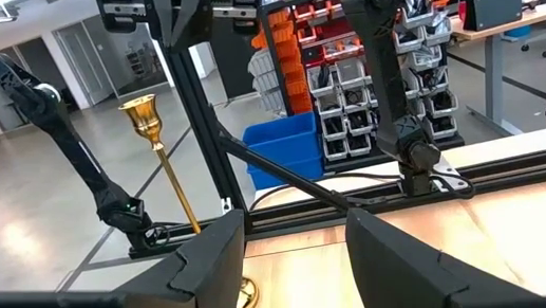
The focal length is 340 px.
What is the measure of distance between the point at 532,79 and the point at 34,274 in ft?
13.84

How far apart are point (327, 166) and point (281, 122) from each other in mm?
497

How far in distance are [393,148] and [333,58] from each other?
64.08 inches

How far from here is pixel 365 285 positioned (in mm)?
90

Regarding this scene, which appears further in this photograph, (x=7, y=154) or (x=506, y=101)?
(x=7, y=154)

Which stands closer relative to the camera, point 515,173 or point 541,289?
point 541,289

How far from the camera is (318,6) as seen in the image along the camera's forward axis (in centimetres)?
204.8

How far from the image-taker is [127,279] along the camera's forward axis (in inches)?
78.82

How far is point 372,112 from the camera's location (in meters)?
2.23

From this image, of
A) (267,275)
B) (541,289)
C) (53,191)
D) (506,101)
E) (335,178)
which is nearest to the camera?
(267,275)

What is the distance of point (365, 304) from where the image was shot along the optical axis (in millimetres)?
90

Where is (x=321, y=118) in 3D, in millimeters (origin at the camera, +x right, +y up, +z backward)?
(318, 236, -2282)

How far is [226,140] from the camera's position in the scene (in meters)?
0.63

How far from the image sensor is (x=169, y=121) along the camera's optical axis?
15.079ft

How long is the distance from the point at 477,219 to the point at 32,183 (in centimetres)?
486.8

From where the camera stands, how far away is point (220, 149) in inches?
25.14

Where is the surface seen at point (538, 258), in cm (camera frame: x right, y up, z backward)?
(37.8, -15.0, -49.3)

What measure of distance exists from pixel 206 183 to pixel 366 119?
1.38m

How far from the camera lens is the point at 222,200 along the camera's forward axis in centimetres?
67.8

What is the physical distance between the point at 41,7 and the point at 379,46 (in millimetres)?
5992

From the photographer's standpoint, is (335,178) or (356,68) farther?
(356,68)

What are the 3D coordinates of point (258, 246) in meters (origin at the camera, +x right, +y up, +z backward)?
(-0.031, -0.186, -0.686)

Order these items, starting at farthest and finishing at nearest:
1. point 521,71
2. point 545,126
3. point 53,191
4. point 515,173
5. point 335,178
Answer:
point 53,191, point 521,71, point 545,126, point 335,178, point 515,173
